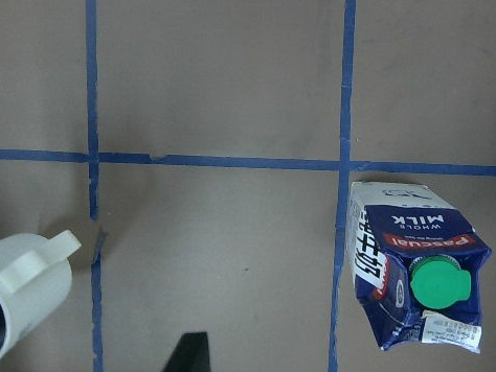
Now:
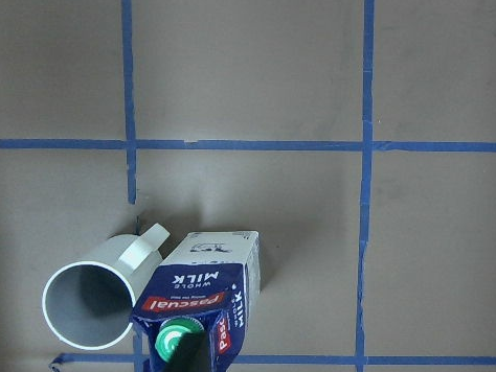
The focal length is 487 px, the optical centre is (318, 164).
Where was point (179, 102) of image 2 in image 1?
[145, 114]
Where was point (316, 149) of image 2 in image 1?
[290, 168]
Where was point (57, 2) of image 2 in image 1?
[16, 5]
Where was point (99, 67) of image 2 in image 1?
[61, 75]
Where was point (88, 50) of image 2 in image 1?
[49, 57]
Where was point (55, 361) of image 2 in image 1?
out of view
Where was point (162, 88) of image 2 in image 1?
[127, 98]
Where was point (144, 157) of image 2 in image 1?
[107, 171]
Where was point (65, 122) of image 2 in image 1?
[24, 132]
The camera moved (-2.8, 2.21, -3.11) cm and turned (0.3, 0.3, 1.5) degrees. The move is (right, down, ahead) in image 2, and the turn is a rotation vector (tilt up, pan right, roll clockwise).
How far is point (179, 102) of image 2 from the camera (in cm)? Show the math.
Match in image 1: (145, 114)
Lens distortion: small
Corrected for the turn = (145, 114) rotated by (-0.3, -0.3, -1.5) degrees = (141, 121)
Shift in x = 141 - 179 = -38 px
Pixels from centre = 141 - 318 = -177 px
Depth = (focal length * move right - pixels from centre * move ahead) / shift = (487 * (-2.8) - (-177) * (-3.11)) / (-38) = (-1363.6 - 550.47) / (-38) = -1914.07 / (-38) = 50.4 cm
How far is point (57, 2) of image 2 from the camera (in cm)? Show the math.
Match in image 1: (16, 5)
Lens distortion: small
Corrected for the turn = (16, 5) rotated by (-0.3, -0.3, -1.5) degrees = (9, 15)
Shift in x = 9 - 57 = -48 px
Pixels from centre = 9 - 318 = -309 px
Depth = (focal length * move right - pixels from centre * move ahead) / shift = (487 * (-2.8) - (-309) * (-3.11)) / (-48) = (-1363.6 - 960.99) / (-48) = -2324.59 / (-48) = 48.4 cm
